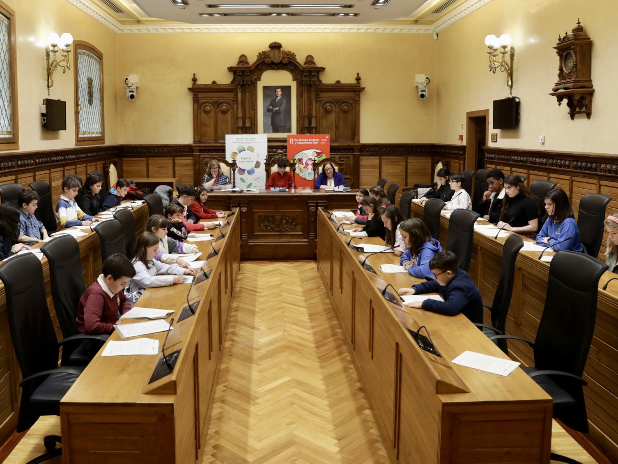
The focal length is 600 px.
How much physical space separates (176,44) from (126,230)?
885 centimetres

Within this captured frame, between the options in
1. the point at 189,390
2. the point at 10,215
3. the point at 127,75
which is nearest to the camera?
the point at 189,390

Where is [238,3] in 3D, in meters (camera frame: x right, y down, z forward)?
(-1.12, -3.62, 9.44)

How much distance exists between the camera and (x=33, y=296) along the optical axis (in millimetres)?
3186

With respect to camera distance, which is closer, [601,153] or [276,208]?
[601,153]

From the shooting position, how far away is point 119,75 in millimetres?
13137

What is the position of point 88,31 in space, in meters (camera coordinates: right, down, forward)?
(-4.10, -3.74, 11.00)

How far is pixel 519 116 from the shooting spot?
31.0 feet

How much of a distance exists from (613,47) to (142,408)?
22.4ft

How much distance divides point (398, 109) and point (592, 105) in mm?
6518

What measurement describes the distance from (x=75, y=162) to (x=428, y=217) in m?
6.50

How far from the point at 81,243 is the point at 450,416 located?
4.08 meters

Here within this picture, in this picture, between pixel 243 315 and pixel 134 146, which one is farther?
pixel 134 146

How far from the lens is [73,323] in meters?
3.63

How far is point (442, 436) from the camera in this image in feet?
7.84

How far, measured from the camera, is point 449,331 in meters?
3.29

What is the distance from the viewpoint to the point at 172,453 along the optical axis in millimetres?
2390

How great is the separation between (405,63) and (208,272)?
10.5 meters

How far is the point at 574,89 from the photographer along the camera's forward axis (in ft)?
24.6

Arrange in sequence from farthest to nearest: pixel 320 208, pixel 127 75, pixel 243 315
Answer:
pixel 127 75 → pixel 320 208 → pixel 243 315

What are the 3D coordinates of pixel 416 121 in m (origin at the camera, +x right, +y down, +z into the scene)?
(2.46, -2.53, 13.78)

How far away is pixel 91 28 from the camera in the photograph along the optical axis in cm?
1118

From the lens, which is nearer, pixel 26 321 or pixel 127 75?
pixel 26 321
